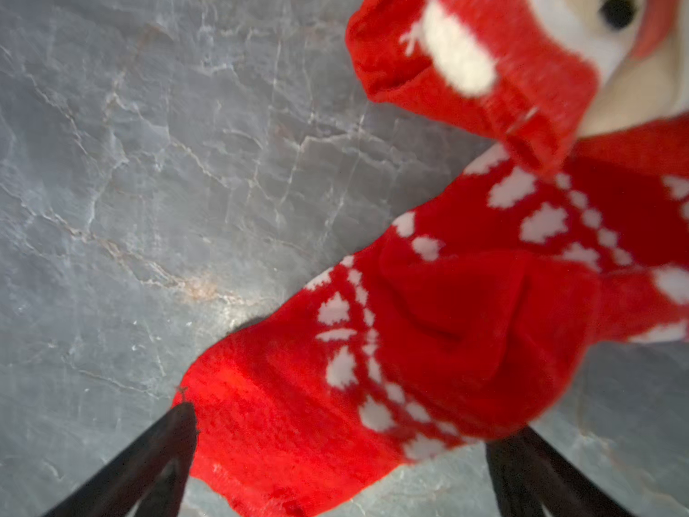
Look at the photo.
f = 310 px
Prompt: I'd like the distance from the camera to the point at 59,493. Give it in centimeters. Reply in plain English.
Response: The point at 59,493 lies at roughly 16.9 centimeters from the camera.

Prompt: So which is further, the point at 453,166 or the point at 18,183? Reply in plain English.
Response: For the point at 453,166 versus the point at 18,183, the deeper object is the point at 18,183.

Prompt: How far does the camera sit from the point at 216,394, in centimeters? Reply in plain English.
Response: From the look of it, the point at 216,394 is 13.0 centimeters from the camera.

